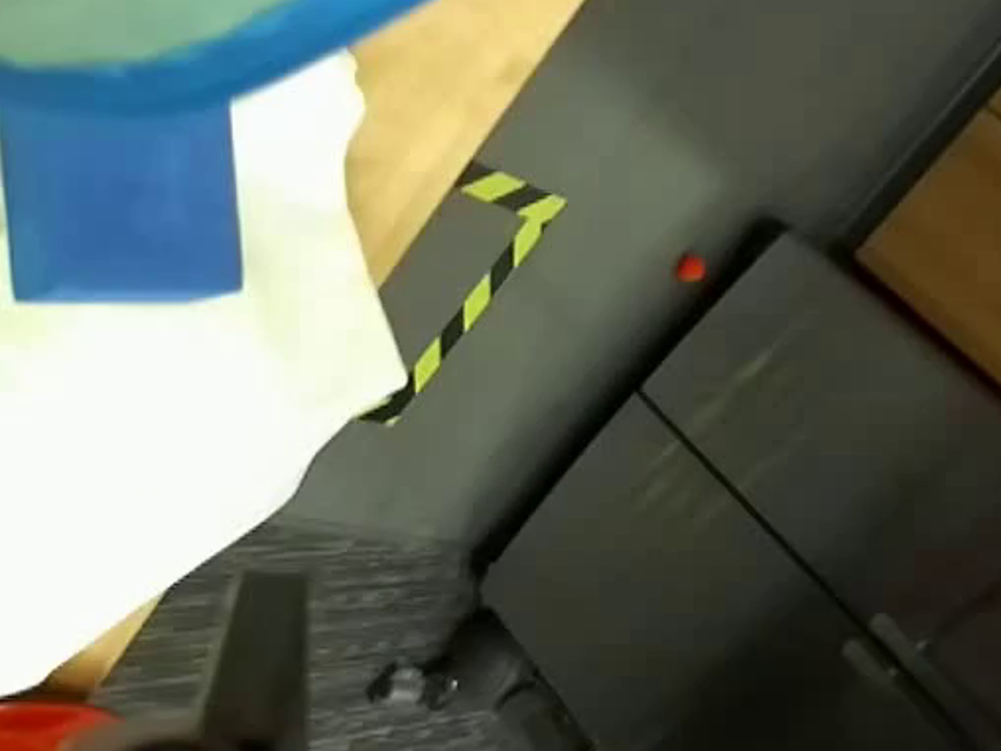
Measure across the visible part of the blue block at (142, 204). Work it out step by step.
Real size ≈ 8.5 cm
Opposite edges: (6, 204), (235, 204)
Size in pixels = 235 - 6 = 229 px
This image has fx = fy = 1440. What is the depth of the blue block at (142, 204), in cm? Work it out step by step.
Depth = focal length · real size / size in pixels = 1440 · 8.5 / 229 = 53.4 cm
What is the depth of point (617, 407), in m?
2.974
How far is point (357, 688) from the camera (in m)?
3.199
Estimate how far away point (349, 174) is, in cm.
62.6
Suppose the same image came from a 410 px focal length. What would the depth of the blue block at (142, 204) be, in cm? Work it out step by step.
Depth = focal length · real size / size in pixels = 410 · 8.5 / 229 = 15.2 cm
